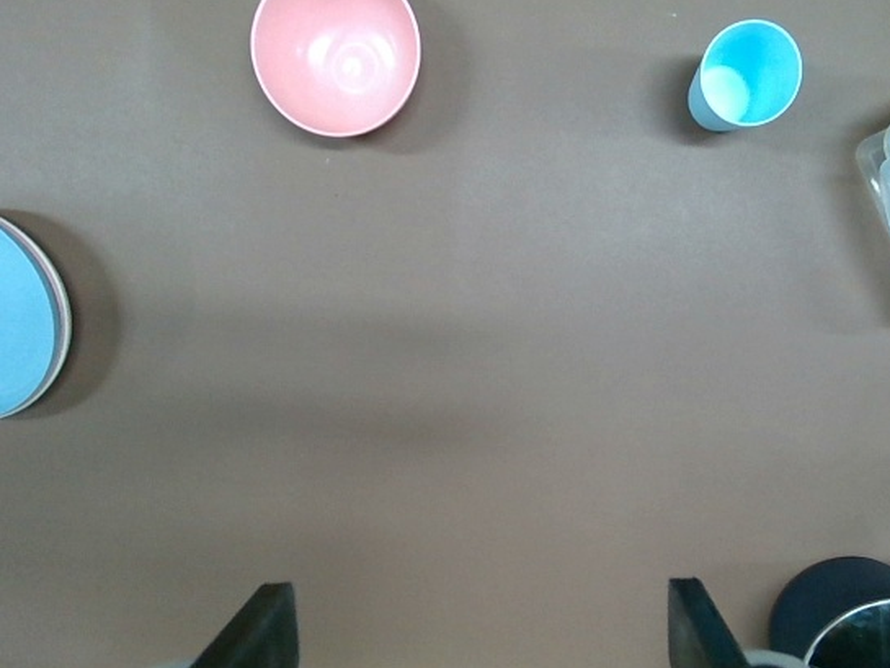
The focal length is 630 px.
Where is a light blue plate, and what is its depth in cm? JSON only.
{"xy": [35, 302], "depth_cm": 55.4}
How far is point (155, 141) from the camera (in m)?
0.565
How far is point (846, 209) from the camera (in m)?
0.568
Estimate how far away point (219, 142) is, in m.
0.564
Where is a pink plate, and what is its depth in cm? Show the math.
Pixel: (335, 38)
Endpoints: (252, 50), (420, 50)
Size in the image = 420 - 252 = 168 px
Actual size ~ 13.5 cm
Distance = focal length * actual size / size in the image = 630 * 13.5 / 168 = 50.6 cm
